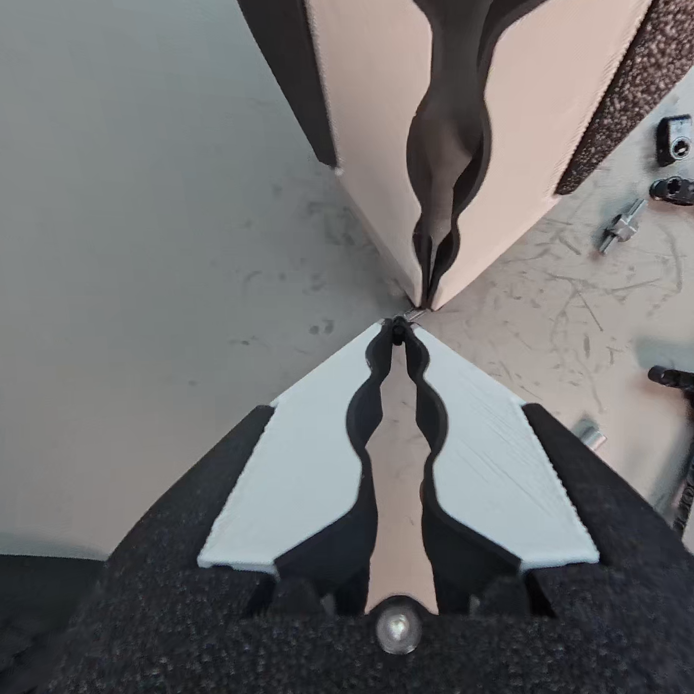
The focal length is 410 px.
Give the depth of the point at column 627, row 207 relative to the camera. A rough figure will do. 14 cm.
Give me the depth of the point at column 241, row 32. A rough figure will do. 15 cm.
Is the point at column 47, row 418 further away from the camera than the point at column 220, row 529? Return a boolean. True
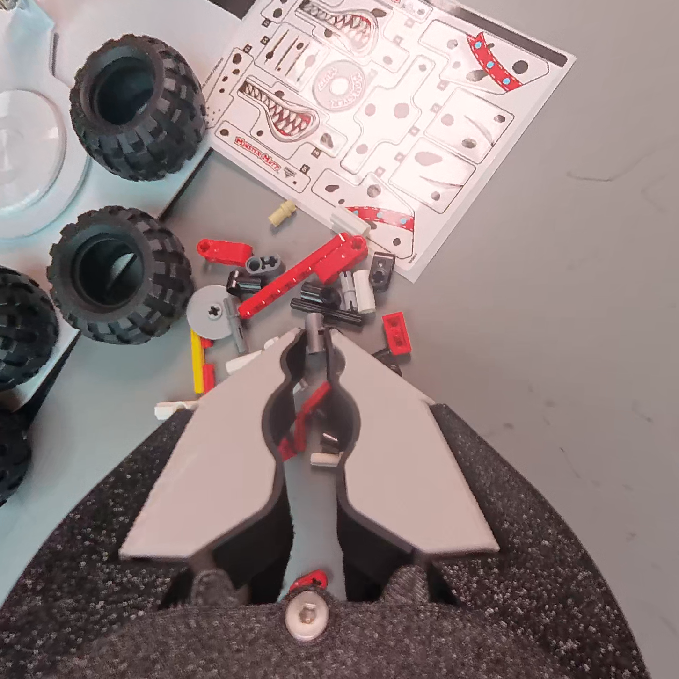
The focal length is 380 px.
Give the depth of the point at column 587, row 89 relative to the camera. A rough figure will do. 16 cm.
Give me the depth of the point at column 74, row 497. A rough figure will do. 16 cm.
